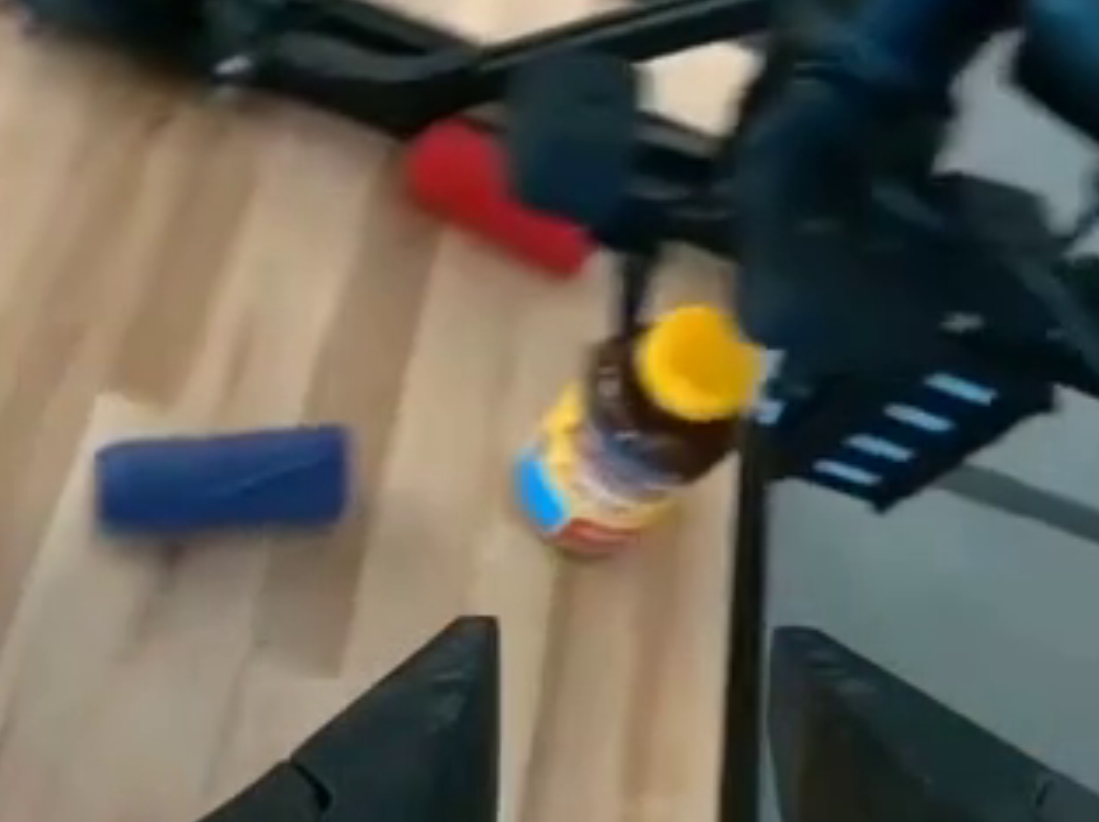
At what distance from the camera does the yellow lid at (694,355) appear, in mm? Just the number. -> 461
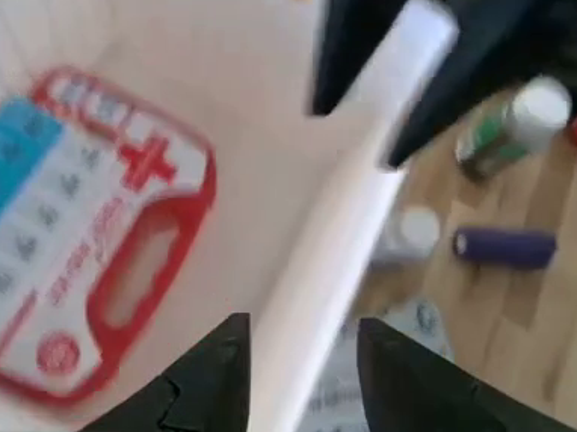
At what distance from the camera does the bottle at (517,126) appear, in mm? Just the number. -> 487
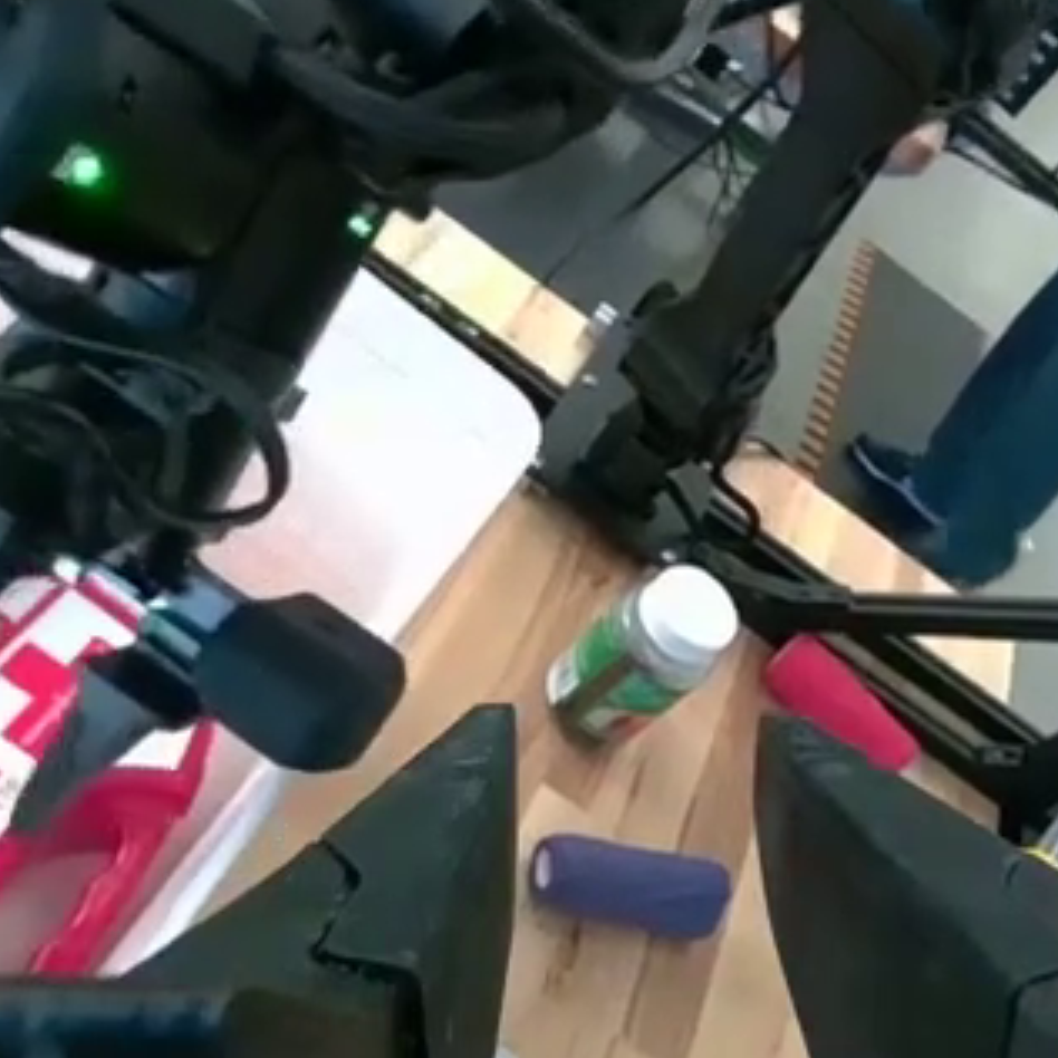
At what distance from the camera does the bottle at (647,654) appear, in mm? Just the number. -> 570
